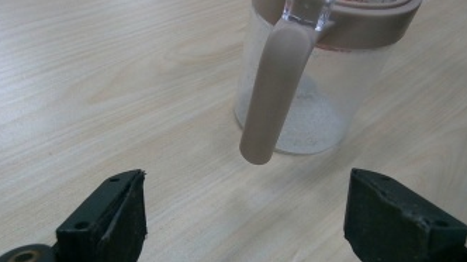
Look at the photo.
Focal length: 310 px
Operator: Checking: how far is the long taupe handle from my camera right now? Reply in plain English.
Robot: Estimated at 122 millimeters.
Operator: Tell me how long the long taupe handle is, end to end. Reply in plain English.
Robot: It's 67 millimeters long.
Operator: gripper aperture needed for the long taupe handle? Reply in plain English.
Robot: Just about 16 millimeters.
